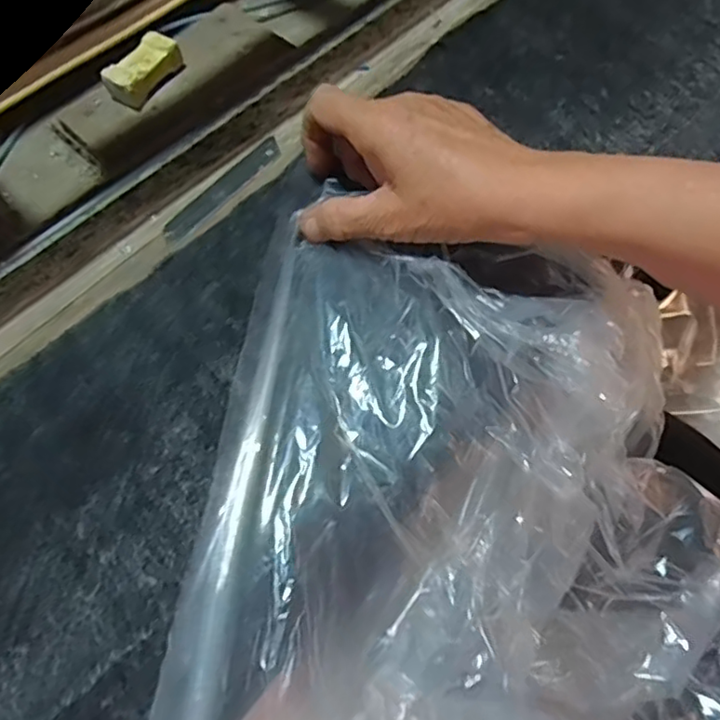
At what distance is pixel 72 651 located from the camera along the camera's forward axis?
10.28 inches

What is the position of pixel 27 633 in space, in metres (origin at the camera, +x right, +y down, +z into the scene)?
(-0.145, 0.119, 0.266)

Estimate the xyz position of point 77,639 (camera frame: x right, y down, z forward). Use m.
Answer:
(-0.122, 0.120, 0.263)

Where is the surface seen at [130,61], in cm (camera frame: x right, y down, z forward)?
(-14.2, -18.4, 37.8)

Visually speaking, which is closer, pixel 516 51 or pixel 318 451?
pixel 318 451

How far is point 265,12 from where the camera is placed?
0.446 metres

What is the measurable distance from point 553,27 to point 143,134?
286mm

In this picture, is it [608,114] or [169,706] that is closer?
[169,706]

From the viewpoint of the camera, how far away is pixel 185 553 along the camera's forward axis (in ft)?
0.916

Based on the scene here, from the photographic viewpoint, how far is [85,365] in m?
0.322

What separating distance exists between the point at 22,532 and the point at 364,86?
336mm

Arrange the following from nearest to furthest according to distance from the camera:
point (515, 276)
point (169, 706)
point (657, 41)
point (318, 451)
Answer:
point (169, 706) → point (318, 451) → point (515, 276) → point (657, 41)

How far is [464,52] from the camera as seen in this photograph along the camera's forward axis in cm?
41.2

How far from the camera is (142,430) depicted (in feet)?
1.003

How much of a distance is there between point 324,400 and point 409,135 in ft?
0.451

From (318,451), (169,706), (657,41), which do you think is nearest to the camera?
(169,706)

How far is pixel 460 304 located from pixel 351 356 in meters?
0.064

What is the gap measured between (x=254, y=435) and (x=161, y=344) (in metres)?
0.075

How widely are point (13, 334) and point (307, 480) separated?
0.619ft

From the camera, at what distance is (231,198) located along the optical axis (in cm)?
37.2

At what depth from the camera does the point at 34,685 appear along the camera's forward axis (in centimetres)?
25.6

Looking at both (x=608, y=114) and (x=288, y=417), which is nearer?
(x=288, y=417)

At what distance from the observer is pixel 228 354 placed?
0.323 m
